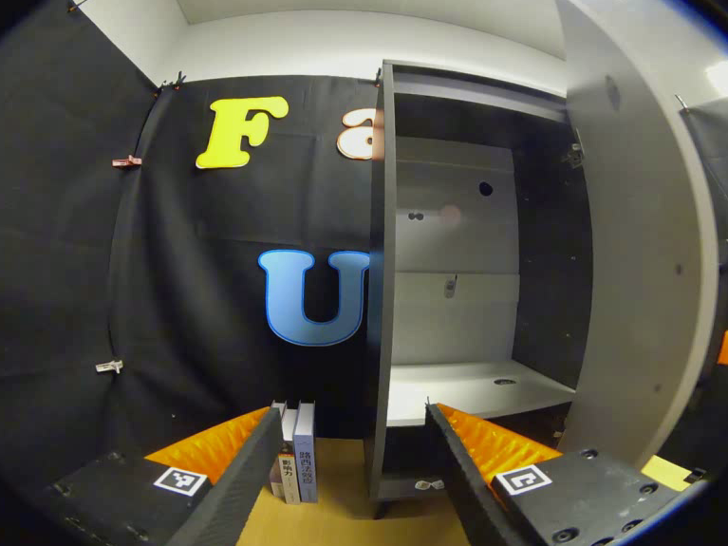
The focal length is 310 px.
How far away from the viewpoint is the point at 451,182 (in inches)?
25.56

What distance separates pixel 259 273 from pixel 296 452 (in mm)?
516

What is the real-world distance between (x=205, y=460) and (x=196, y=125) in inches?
39.94

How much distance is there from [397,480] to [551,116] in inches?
32.17

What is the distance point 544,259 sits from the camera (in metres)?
0.549

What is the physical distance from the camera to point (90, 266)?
1.821 feet

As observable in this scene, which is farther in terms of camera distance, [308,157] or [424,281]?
[308,157]

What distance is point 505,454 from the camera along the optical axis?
0.091 m

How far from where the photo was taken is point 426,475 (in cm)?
45.7

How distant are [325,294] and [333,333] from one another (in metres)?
0.119

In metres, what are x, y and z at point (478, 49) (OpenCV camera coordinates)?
(0.501, -1.060, 0.876)

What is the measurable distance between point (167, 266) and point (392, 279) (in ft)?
2.260

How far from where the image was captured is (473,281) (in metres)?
0.651

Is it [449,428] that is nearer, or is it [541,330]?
[449,428]

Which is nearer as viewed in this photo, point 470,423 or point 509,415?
point 470,423

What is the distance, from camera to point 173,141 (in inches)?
28.90

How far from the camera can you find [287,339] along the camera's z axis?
769mm

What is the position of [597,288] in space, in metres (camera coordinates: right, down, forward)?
(0.371, 0.030, 0.377)

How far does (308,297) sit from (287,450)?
1.472 feet

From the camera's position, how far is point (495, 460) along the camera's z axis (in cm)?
8.9

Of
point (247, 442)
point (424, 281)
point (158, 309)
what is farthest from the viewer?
point (158, 309)

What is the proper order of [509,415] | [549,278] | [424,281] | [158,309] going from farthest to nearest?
[158,309], [424,281], [549,278], [509,415]

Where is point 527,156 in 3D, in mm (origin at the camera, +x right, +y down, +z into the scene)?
(382, -303, 582)
